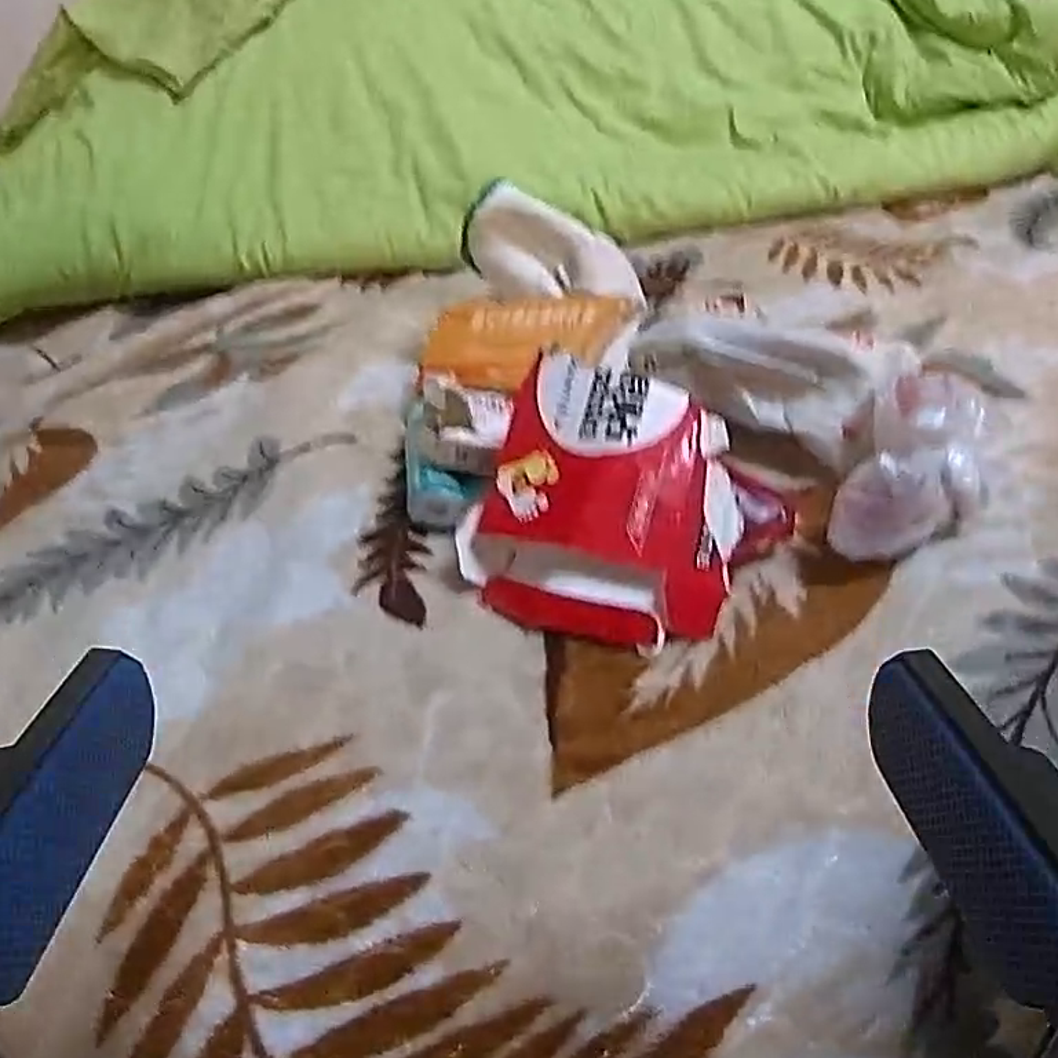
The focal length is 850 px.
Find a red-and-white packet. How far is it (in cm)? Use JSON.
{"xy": [605, 528], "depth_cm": 25.7}
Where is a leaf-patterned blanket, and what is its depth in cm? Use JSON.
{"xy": [467, 944], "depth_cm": 16.9}
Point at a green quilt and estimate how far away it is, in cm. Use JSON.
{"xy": [652, 18], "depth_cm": 71.9}
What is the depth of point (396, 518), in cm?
33.3
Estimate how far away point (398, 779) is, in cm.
21.3
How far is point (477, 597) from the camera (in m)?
0.282
